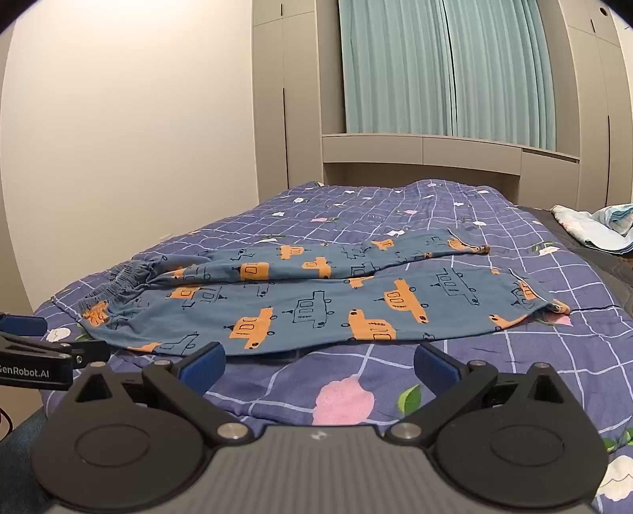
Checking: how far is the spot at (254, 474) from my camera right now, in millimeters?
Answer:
41
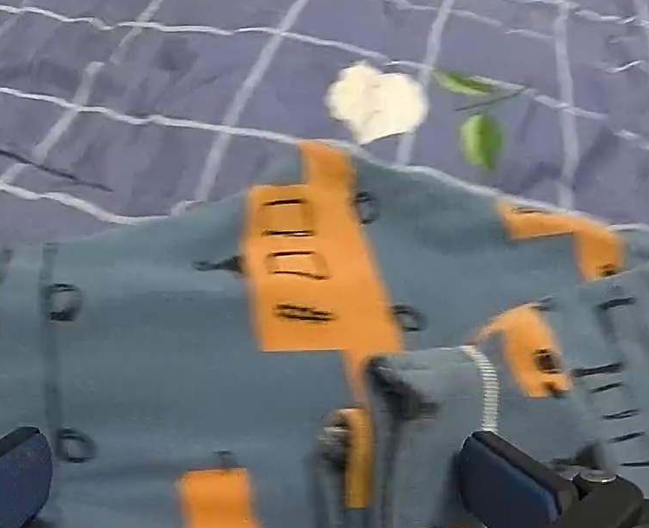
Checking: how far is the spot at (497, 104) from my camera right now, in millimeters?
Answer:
267
